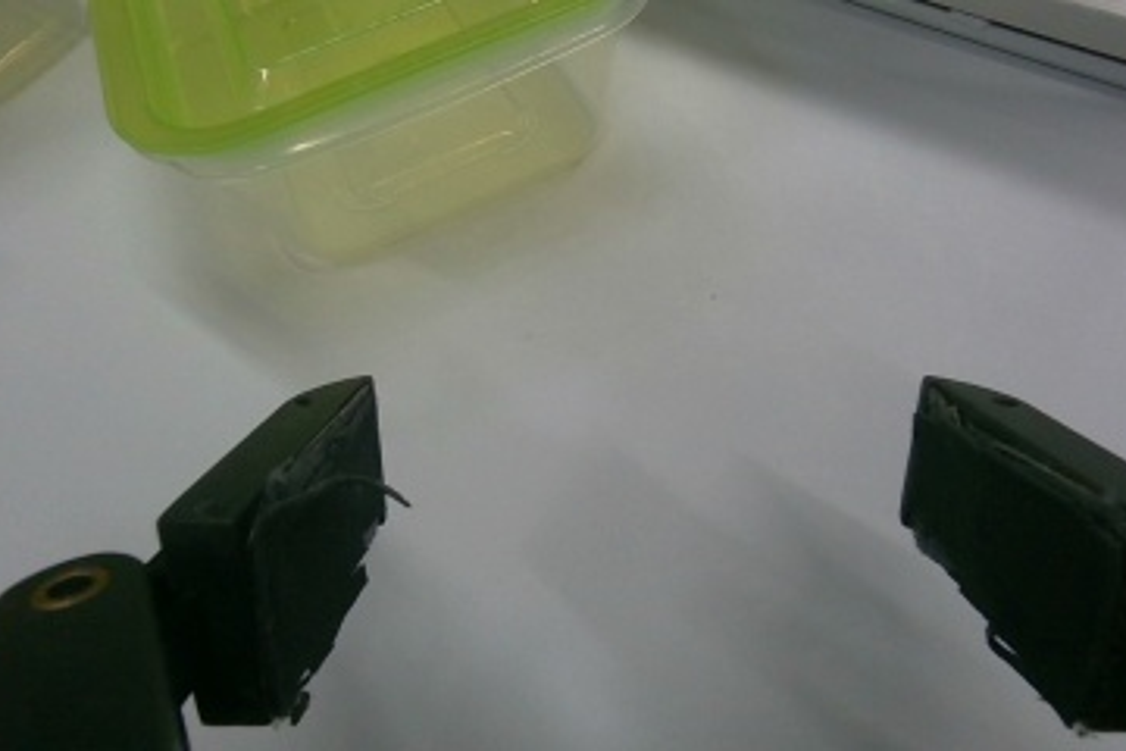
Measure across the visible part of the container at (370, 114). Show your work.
Physical span ≈ 10.7 cm
Edges: (120, 132), (598, 132)
Span in the image = 598 - 120 = 478 px
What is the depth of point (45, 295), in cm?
17.2
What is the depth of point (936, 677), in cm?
11.0
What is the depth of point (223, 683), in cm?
6.6
